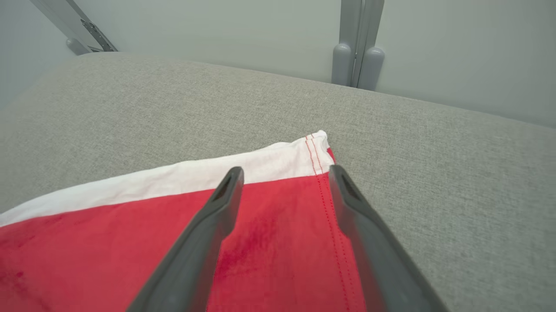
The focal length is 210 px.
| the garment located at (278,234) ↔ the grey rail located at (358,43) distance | 43.8 centimeters |
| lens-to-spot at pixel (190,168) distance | 18.1 centimeters |
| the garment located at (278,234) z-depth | 14.7 centimeters |
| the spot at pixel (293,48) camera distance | 50.7 centimeters |
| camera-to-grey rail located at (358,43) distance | 43.6 centimeters |
